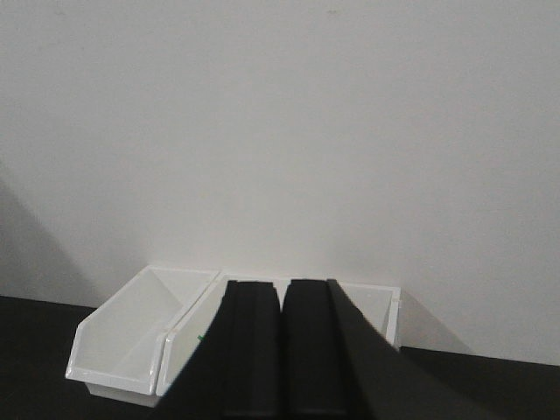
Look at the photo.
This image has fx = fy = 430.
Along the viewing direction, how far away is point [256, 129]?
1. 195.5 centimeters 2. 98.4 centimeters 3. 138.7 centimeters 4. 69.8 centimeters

4.

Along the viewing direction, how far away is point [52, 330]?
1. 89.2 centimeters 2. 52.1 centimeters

1.

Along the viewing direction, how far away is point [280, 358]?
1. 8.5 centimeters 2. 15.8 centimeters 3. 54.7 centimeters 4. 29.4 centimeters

1.

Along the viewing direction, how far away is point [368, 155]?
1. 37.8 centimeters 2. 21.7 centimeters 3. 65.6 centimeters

3.

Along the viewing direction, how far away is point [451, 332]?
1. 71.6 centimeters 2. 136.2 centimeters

1.

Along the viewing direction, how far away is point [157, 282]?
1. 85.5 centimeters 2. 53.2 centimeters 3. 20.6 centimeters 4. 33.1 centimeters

1.

